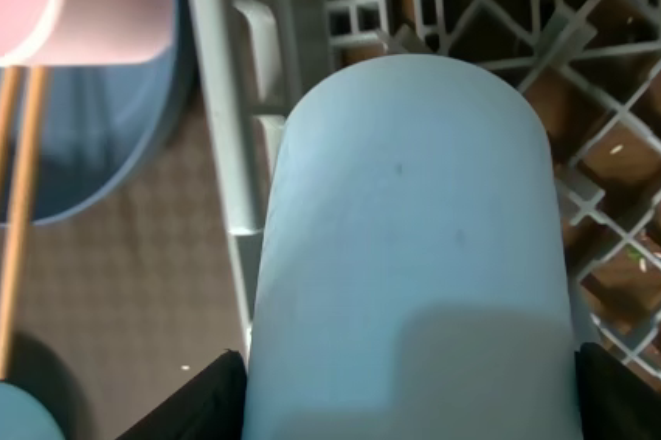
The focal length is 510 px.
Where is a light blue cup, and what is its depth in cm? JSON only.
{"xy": [410, 242], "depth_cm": 7.9}
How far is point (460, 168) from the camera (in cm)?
8.6
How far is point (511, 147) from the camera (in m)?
0.094
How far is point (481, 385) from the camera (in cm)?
7.1
